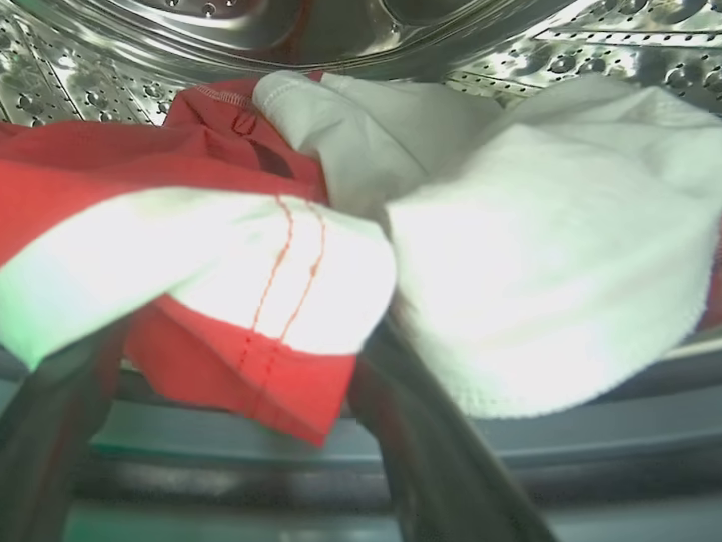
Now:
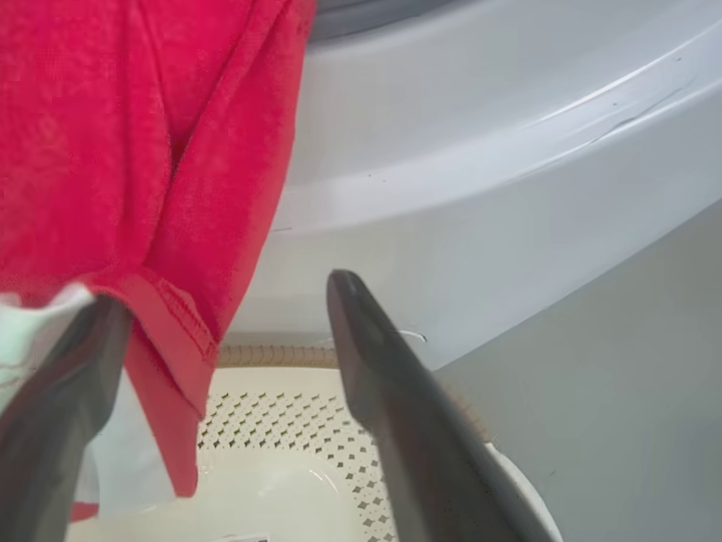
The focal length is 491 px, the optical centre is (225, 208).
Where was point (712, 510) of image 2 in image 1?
out of view
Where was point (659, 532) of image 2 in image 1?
out of view
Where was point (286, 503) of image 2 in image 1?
out of view
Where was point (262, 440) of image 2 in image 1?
out of view
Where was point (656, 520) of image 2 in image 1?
out of view
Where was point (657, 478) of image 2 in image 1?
out of view
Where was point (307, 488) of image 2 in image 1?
out of view
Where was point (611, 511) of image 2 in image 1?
out of view
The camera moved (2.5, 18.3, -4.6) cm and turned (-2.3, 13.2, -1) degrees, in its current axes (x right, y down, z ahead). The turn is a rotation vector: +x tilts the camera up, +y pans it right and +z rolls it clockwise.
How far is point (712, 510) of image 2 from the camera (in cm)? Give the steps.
Match in image 1: out of view, so can't triangulate
Estimated depth: about 45.3 cm
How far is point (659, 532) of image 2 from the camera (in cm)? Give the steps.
Match in image 1: out of view, so can't triangulate
Estimated depth: about 42.8 cm
